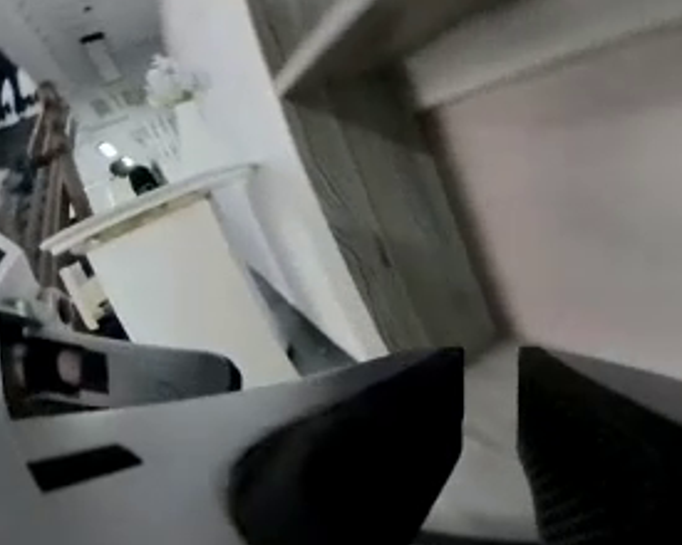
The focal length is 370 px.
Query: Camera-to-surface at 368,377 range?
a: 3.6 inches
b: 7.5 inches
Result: a: 3.6 inches
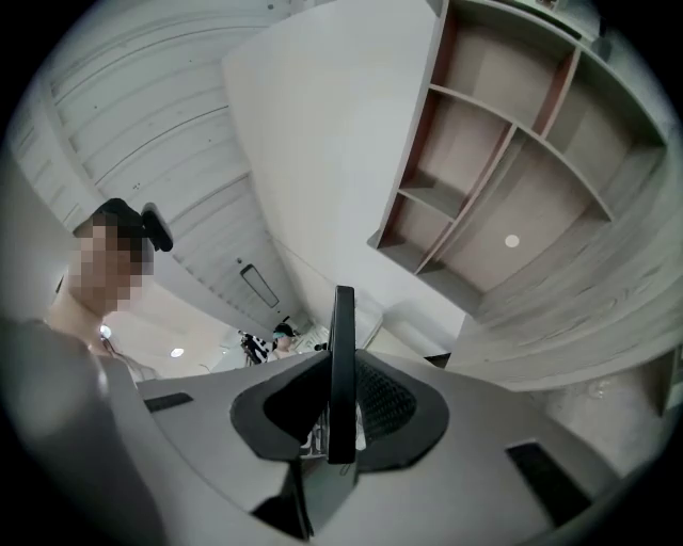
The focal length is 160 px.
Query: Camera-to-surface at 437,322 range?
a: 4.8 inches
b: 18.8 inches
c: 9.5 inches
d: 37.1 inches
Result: d: 37.1 inches
